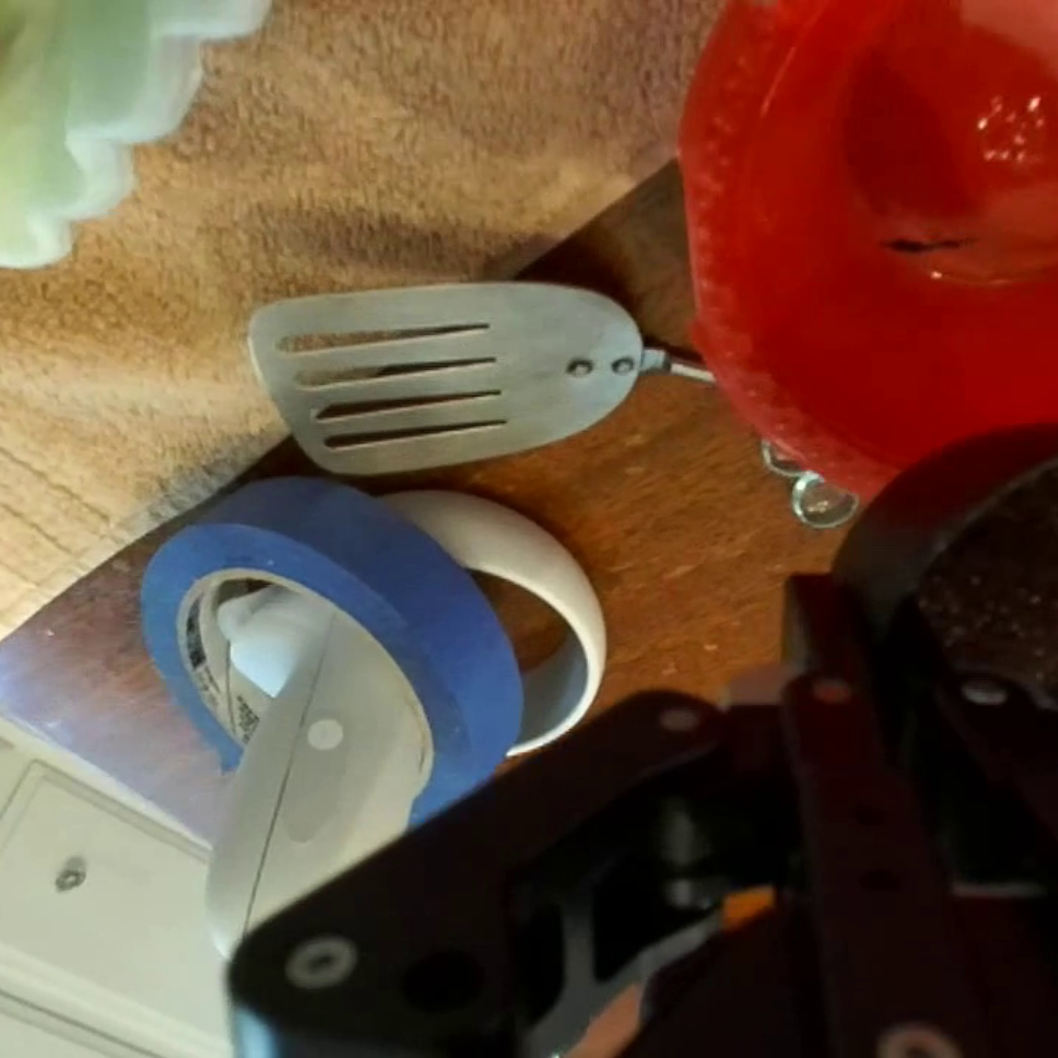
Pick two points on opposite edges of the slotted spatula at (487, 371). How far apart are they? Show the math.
Actual span ~ 9.4 cm
Edges: (267, 393), (663, 354)
Span in pixels = sqrt((663 - 267)**2 + (393 - 354)**2) = 398 px
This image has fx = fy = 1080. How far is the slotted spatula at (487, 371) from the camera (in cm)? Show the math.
Distance from the camera = focal length * actual span / span in pixels = 1080 * 9.4 / 398 = 25.5 cm
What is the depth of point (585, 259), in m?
0.26
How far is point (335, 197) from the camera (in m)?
0.24
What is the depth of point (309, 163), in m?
0.24
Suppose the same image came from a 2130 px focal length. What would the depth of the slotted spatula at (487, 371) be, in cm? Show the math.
Distance from the camera = focal length * actual span / span in pixels = 2130 * 9.4 / 398 = 50.3 cm
